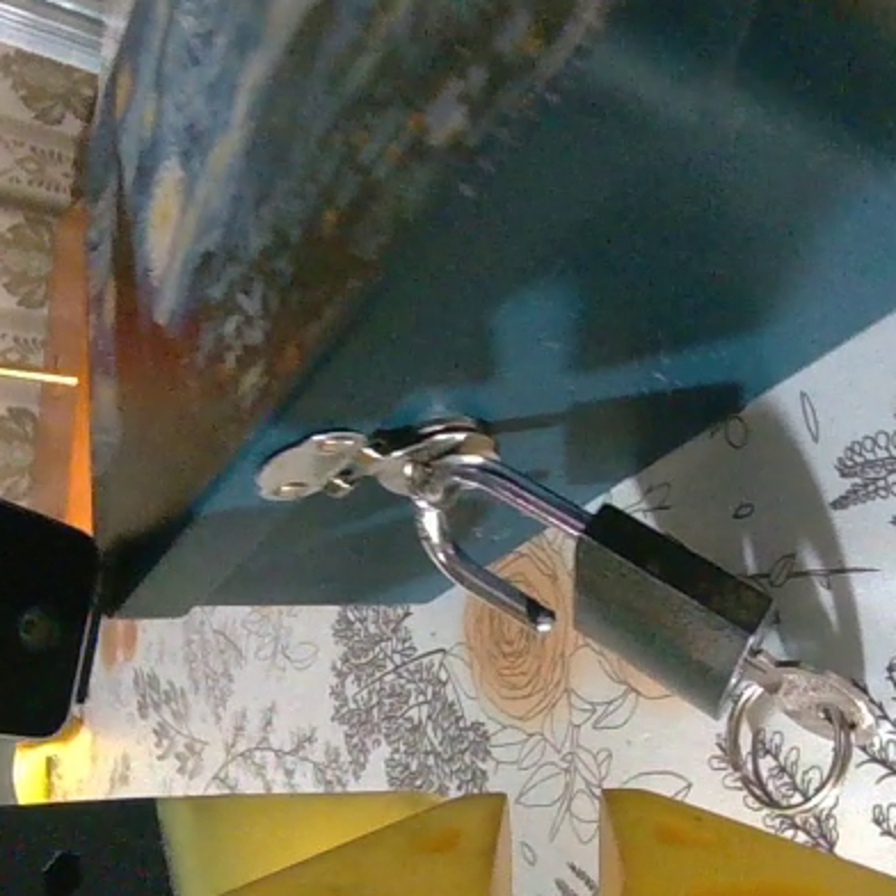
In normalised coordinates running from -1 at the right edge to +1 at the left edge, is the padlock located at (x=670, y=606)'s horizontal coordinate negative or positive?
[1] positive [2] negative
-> 2
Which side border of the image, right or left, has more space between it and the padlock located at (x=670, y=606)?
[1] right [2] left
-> 2
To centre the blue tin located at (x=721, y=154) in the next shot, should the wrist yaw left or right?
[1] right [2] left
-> 1
